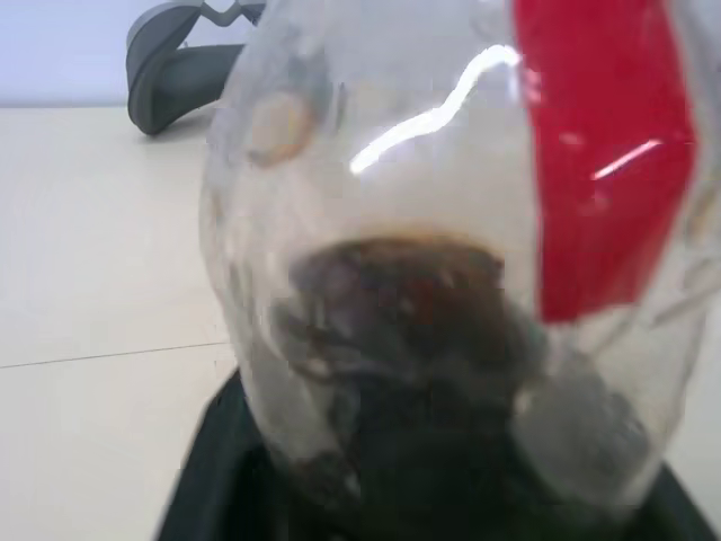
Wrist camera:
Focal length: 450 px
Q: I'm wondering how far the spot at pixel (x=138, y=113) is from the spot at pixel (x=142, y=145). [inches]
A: About 1.2 inches.
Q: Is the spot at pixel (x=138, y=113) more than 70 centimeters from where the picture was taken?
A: No.
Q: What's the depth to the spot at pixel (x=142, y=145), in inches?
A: About 13.1 inches.
